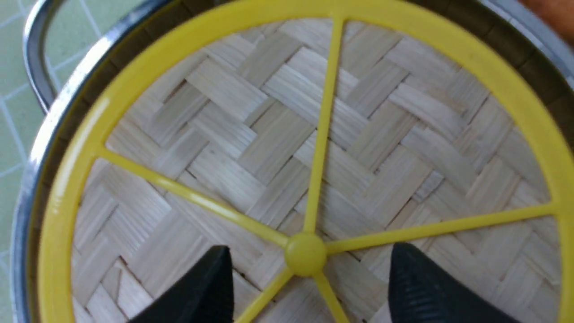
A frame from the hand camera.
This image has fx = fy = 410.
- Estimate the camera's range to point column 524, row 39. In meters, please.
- The depth is 0.167 meters.
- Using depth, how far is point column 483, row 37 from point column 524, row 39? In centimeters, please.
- roughly 1.6 centimeters
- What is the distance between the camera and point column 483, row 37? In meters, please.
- Looks like 0.175 meters.
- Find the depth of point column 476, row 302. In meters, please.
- Depth: 0.082 meters.
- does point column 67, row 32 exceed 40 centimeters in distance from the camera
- nope
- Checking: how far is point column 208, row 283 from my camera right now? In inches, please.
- I'd say 3.7 inches.
